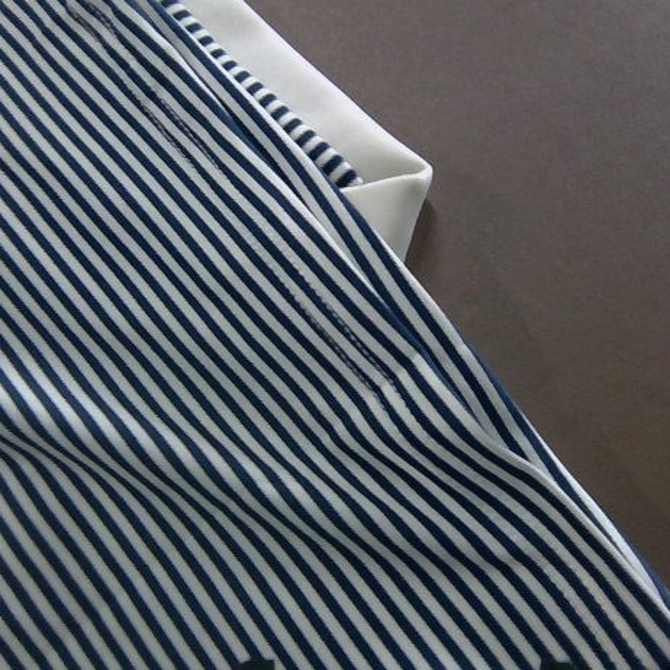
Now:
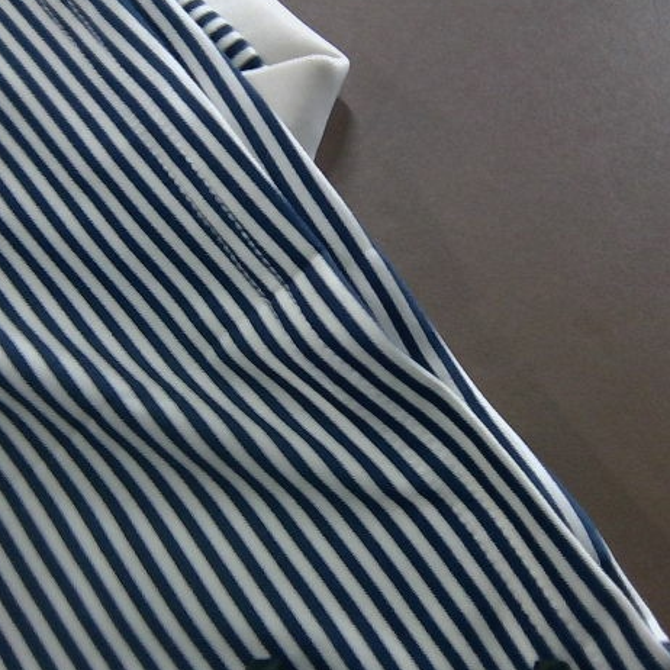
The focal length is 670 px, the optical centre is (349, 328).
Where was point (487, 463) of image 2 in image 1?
[572, 530]
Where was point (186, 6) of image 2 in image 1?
[287, 127]
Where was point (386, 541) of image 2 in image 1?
[486, 599]
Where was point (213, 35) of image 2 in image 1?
[313, 154]
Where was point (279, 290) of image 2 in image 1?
[384, 384]
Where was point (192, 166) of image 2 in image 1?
[304, 278]
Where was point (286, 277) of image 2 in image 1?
[390, 373]
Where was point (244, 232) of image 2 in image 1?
[352, 335]
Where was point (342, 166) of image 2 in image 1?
[428, 258]
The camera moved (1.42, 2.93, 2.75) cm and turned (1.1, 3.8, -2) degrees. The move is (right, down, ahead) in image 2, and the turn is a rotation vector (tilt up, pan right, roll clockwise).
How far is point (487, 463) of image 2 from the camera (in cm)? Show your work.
In image 1: (572, 530)
Lens distortion: small
Corrected for the turn = (572, 530) rotated by (-1.1, -3.8, 2) degrees = (518, 547)
Disparity in y = 547 - 463 = 84 px
Pixels from centre = 547 - 328 = 219 px
Depth = (focal length · move down - pixels from centre · move ahead) / disparity = (670 · 2.93 - 219 · 2.75) / 84 = (1963.1 - 602.25) / 84 = 1360.85 / 84 = 16.2 cm
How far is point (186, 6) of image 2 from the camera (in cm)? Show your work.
In image 1: (287, 127)
Lens distortion: small
Corrected for the turn = (287, 127) rotated by (-1.1, -3.8, 2) degrees = (249, 137)
Disparity in y = 137 - 6 = 131 px
Pixels from centre = 137 - 328 = -191 px
Depth = (focal length · move down - pixels from centre · move ahead) / disparity = (670 · 2.93 - (-191) · 2.75) / 131 = (1963.1 - (-525.25)) / 131 = 2488.35 / 131 = 19.0 cm
